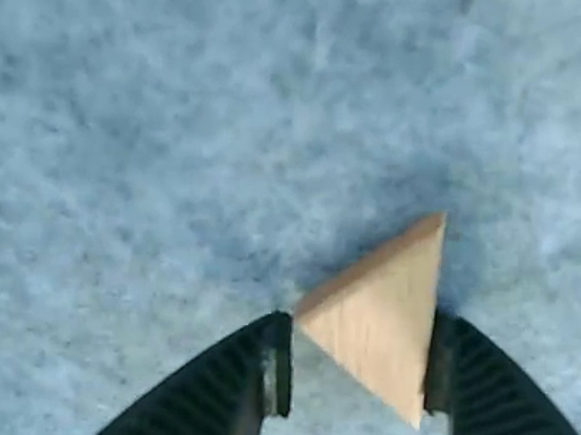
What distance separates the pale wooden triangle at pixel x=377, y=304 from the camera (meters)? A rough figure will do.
0.10 m.
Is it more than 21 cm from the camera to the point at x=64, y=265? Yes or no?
No.
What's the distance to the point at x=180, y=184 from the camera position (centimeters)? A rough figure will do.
11 cm.
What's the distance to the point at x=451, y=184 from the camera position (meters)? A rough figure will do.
0.10 m.
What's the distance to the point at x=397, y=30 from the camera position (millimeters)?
84 mm.
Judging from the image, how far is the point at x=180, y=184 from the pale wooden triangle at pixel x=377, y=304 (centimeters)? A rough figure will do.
4 cm.
